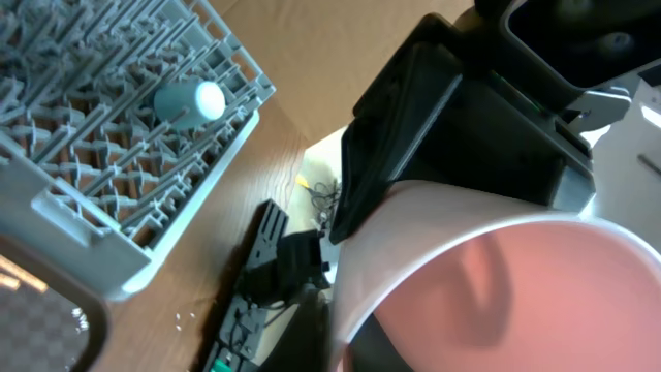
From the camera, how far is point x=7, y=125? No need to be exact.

Estimated at 35 cm.

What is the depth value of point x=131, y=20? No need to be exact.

Its depth is about 55 cm.

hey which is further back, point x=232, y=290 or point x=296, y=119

It's point x=296, y=119.

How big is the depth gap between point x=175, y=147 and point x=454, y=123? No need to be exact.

38 cm.

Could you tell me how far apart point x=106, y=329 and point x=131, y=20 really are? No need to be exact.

Looks like 48 cm.

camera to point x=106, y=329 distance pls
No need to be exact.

It's about 35 cm away.

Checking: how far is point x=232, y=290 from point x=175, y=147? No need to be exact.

They're about 24 cm apart.

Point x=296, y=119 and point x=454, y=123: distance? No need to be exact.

About 86 cm, straight-line.

